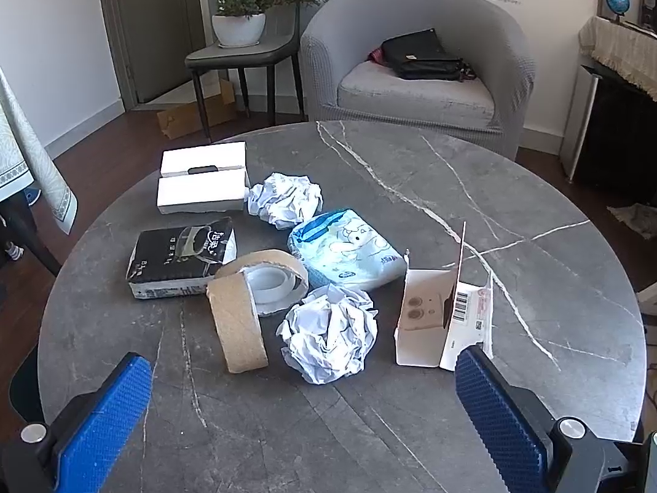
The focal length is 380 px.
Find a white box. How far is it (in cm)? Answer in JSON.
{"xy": [198, 179], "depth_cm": 30.7}
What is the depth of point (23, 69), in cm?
147.7
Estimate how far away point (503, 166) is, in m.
0.368
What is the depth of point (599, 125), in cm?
106.8
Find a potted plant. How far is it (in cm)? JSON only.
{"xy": [239, 20], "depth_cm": 128.2}
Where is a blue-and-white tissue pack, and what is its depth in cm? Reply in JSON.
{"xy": [338, 248], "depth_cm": 26.4}
